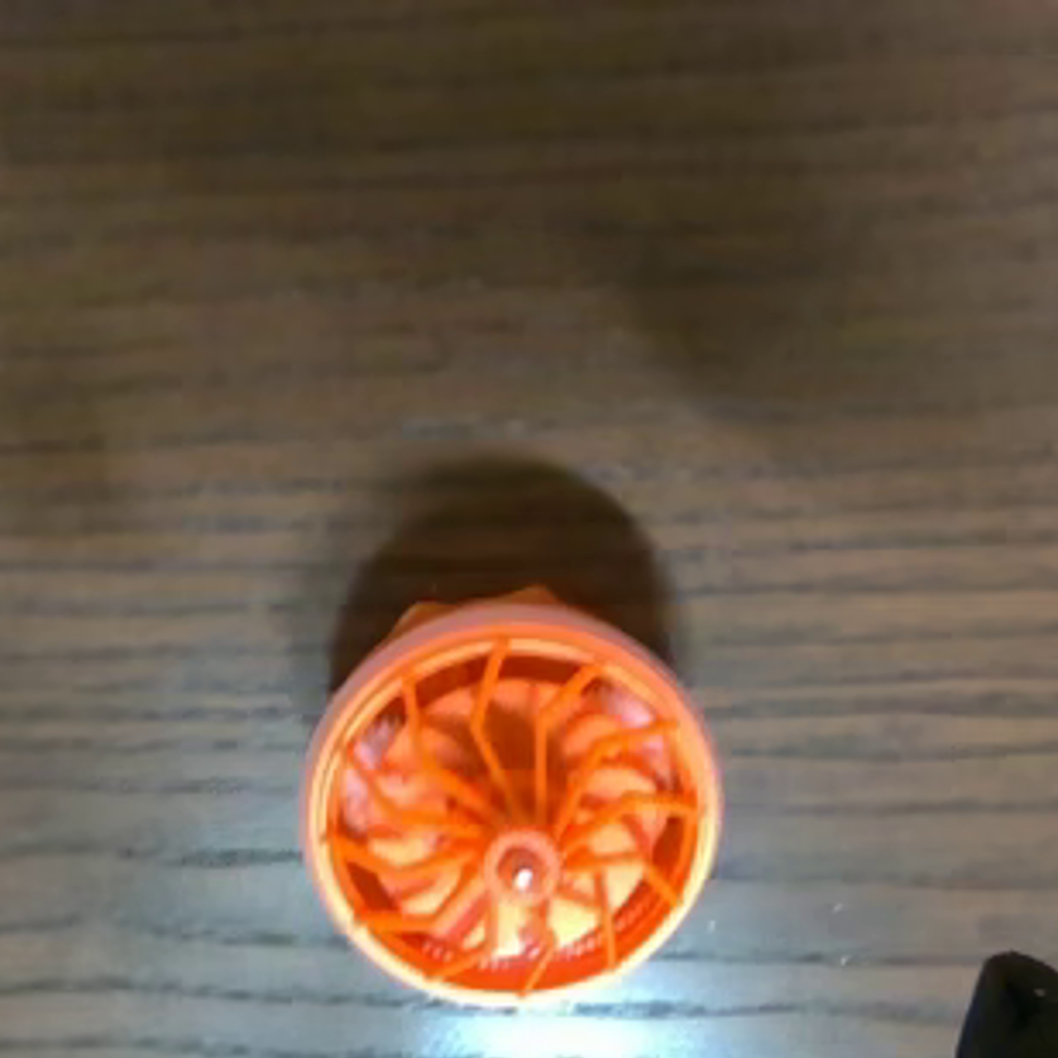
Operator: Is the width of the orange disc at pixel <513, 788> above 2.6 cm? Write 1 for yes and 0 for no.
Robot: 1
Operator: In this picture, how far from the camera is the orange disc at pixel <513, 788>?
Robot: The camera depth at the orange disc at pixel <513, 788> is 13.5 cm.
